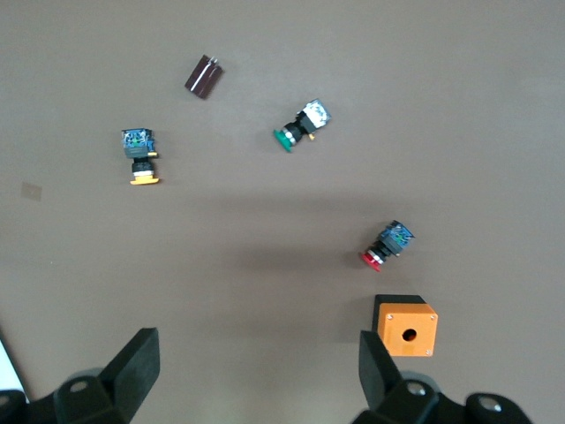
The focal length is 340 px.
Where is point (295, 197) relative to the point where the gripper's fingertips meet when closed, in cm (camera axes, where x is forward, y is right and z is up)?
(36.1, 2.7, 8.4)

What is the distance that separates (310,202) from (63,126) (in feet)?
1.26

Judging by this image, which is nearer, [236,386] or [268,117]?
[268,117]

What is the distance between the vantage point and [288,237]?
0.54 meters

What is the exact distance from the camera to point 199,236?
538 millimetres

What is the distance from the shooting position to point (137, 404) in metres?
0.13

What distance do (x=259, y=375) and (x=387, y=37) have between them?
1.882 ft

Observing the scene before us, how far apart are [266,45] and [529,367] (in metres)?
0.69

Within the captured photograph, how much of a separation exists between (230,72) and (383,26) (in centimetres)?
22.3

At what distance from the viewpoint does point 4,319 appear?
56.6 cm

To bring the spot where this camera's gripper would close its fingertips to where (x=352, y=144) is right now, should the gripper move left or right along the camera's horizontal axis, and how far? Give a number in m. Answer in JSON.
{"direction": "right", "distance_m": 0.112}

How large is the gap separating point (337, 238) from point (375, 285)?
103 mm

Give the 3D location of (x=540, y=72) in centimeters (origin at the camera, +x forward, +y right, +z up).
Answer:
(48.6, 36.7, 20.2)

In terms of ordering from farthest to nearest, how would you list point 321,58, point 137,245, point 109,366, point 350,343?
point 350,343 > point 137,245 > point 321,58 > point 109,366

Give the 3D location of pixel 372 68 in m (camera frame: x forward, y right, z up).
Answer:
(0.484, 0.124, 0.206)

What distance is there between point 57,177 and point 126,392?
19.94 inches

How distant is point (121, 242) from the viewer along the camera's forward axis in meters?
0.54

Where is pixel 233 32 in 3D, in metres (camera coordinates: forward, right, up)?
(0.474, -0.071, 0.253)

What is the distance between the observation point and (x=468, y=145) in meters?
0.51

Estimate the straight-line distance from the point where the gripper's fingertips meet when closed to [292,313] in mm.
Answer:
417

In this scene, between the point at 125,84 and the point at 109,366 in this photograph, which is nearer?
the point at 109,366

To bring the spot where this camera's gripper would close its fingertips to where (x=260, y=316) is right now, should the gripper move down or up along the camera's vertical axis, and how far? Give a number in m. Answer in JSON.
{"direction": "down", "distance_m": 0.112}

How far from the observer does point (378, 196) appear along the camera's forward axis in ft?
1.72

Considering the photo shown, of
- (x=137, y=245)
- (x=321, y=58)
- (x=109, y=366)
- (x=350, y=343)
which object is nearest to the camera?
(x=109, y=366)

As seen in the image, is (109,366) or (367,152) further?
(367,152)

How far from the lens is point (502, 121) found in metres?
0.50

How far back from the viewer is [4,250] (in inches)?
21.29
